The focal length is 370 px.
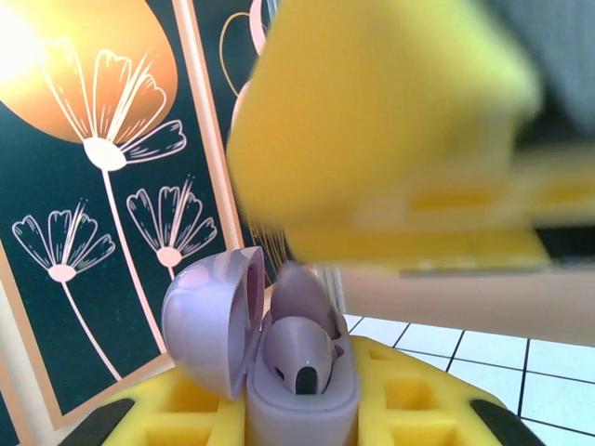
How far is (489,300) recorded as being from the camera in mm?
694

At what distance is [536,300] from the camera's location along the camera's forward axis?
0.647 m

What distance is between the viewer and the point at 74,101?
1.499 ft

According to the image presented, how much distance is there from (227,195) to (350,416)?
2.033 feet

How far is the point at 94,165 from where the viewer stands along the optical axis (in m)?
0.473

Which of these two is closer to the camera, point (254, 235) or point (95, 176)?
point (95, 176)

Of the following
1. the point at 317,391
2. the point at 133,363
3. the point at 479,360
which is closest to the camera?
the point at 317,391

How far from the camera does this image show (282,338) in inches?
2.66

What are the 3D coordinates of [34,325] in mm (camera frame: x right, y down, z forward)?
(-297, 115, 415)

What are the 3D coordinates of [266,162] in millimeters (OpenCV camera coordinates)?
(-4, -8, 49)

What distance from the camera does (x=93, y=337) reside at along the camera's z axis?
1.526ft

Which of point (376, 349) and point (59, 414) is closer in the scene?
point (376, 349)

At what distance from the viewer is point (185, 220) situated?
58.4cm

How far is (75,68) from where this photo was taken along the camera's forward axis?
1.502ft

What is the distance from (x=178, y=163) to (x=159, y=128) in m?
0.058

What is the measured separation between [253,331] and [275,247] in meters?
0.689

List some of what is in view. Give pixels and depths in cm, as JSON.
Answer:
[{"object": "open purple charging case", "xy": [299, 394], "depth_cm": 6.0}]

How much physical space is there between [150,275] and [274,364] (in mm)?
513
